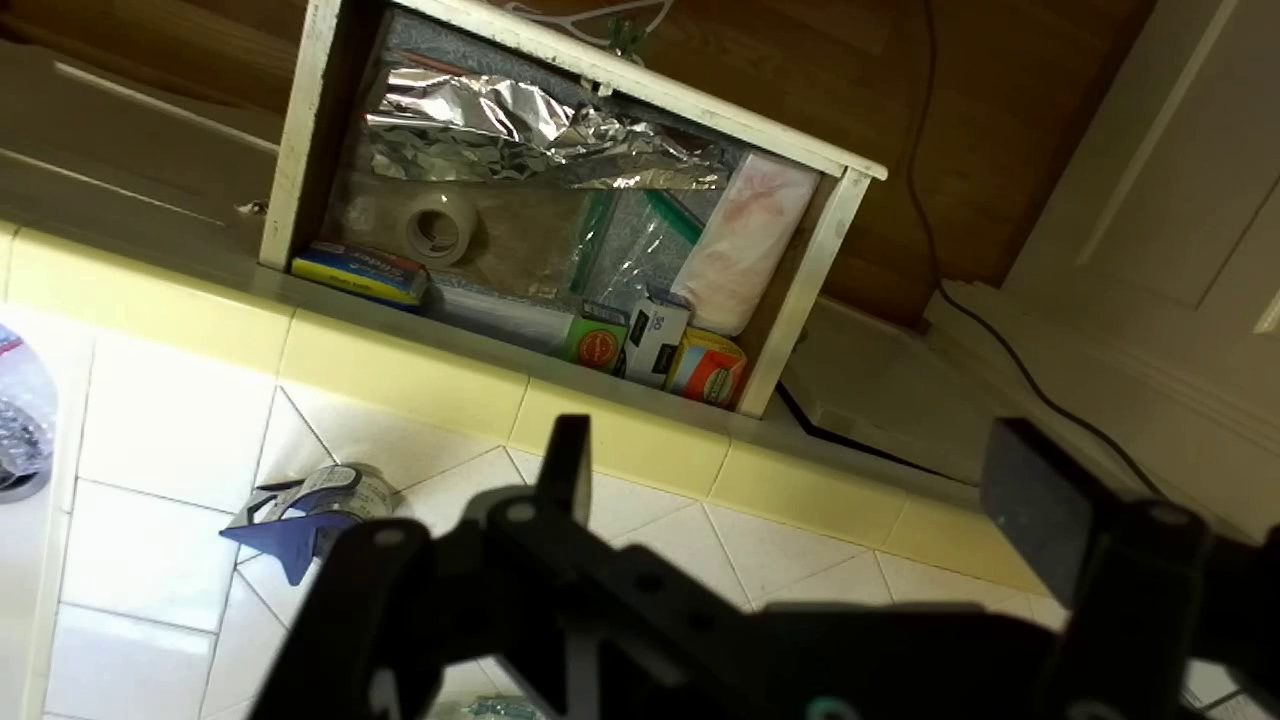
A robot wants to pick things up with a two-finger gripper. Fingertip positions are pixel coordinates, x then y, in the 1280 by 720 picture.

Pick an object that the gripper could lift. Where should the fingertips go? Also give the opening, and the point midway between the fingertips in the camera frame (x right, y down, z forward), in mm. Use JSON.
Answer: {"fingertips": [[244, 482], [331, 563]], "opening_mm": 80, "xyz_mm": [-236, 107, 487]}

